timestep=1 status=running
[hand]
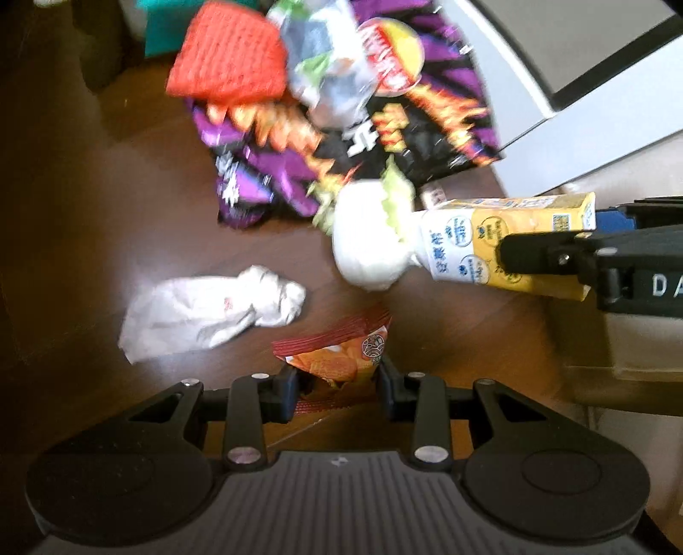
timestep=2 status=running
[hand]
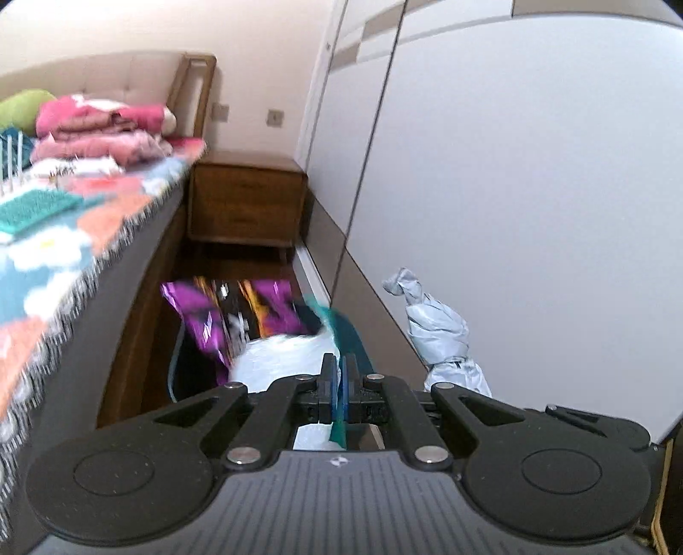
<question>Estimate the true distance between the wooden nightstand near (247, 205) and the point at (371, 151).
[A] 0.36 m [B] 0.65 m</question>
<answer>B</answer>
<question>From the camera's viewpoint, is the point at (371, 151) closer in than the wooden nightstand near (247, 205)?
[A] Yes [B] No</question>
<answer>A</answer>
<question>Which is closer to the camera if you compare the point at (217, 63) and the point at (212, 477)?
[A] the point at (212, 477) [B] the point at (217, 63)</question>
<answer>A</answer>
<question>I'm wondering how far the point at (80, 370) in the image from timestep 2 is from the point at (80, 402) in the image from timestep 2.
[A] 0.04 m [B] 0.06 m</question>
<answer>A</answer>
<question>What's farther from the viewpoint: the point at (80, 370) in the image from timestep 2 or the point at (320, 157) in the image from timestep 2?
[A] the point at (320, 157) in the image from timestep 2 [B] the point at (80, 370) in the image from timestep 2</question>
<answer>A</answer>
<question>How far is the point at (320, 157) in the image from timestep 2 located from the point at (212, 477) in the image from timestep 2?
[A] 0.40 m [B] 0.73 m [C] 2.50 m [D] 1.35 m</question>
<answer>D</answer>
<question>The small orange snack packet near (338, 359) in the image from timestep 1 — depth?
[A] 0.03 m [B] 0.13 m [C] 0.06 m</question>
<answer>B</answer>
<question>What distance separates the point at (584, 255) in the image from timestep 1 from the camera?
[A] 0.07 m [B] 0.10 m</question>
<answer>B</answer>
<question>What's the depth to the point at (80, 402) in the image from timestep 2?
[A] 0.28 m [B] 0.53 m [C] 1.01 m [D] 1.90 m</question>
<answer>A</answer>
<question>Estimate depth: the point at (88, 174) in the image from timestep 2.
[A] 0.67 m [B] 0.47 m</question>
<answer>A</answer>
